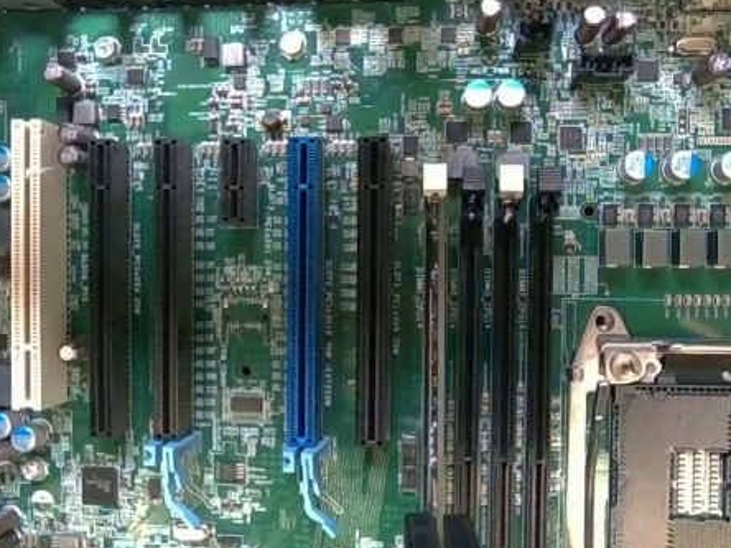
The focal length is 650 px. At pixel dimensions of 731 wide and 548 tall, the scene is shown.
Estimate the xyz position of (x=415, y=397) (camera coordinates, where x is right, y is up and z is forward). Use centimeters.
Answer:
(1.5, -3.7, 19.5)

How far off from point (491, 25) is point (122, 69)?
0.11 metres

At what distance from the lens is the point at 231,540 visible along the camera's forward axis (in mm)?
201

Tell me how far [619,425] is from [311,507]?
93mm

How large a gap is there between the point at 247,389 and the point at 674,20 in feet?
0.55

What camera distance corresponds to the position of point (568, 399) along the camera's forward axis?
0.19 m

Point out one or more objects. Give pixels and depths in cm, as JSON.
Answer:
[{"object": "open processor socket", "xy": [695, 469], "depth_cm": 18.4}, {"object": "ram", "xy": [432, 348], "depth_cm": 19.0}]

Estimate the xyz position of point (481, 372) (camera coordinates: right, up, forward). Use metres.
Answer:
(0.035, -0.029, 0.191)

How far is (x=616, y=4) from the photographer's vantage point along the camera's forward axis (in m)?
0.19

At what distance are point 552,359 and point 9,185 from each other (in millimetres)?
173

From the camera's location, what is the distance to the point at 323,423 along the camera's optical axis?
19.8cm

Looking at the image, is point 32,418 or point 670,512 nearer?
point 670,512

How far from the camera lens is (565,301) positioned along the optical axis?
0.19 metres

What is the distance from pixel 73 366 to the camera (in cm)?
20.5

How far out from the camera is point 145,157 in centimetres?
20.4

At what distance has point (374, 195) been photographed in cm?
19.0

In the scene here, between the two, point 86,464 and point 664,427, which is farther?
point 86,464
